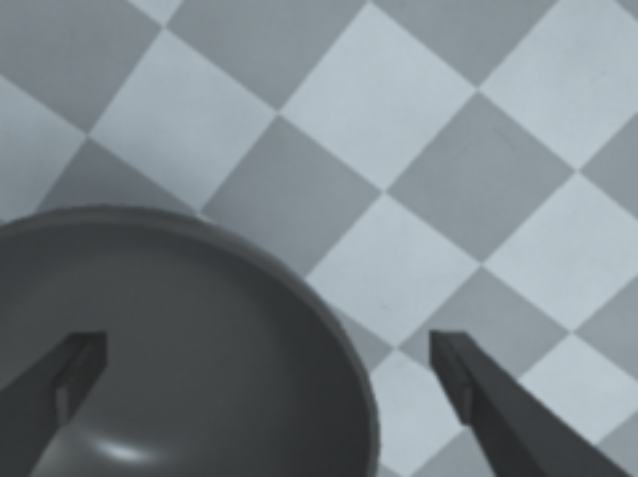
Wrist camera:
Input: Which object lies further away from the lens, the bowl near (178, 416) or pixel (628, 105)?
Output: the bowl near (178, 416)
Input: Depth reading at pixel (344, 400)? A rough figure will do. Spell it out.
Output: twenty-five centimetres
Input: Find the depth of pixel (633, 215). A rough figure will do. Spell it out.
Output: twenty-five centimetres
